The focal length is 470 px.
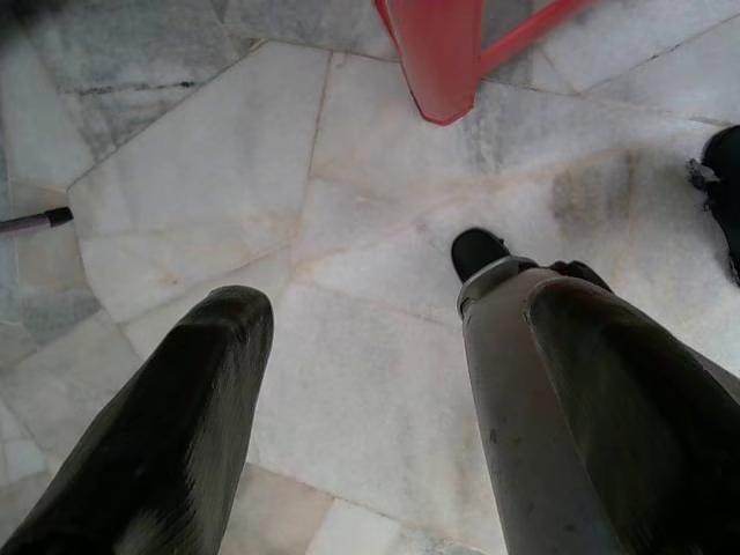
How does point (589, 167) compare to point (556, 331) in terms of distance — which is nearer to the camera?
point (556, 331)

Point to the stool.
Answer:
(439, 58)

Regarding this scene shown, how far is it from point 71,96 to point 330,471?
678mm

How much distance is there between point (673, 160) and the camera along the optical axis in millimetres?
547

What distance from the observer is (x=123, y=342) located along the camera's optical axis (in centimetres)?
75.0

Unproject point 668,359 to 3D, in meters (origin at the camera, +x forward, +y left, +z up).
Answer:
(0.067, -0.042, -0.012)

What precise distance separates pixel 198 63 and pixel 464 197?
1.329 feet

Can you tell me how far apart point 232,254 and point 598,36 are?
0.54 metres

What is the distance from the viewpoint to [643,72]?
54.0 centimetres

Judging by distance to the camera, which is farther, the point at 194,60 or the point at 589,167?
the point at 194,60

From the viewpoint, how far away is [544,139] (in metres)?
0.57

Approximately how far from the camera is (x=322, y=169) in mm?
628

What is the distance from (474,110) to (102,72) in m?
0.53

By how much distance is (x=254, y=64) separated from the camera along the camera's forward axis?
2.042ft

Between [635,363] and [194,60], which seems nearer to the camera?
[635,363]

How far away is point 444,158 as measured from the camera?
1.956 ft

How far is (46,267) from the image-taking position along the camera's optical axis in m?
0.76

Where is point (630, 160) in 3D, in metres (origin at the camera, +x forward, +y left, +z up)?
(0.556, -0.305, 0.141)
